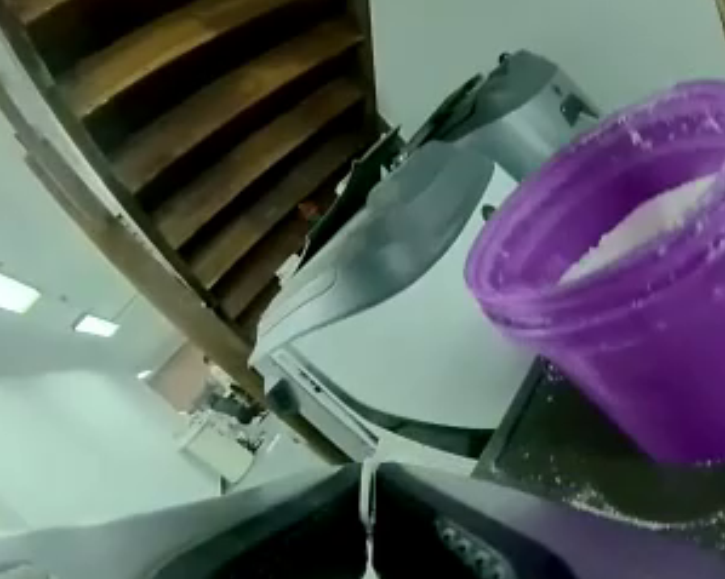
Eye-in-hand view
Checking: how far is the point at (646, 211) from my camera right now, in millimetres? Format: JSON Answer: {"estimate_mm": 202}
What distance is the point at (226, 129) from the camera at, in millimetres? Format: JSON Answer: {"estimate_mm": 1198}
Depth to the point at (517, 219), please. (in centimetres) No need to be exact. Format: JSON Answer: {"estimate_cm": 23}
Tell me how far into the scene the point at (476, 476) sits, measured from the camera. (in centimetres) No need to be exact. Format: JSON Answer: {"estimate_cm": 29}
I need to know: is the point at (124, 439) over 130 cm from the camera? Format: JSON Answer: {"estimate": true}
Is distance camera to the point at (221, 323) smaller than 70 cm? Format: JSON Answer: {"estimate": false}
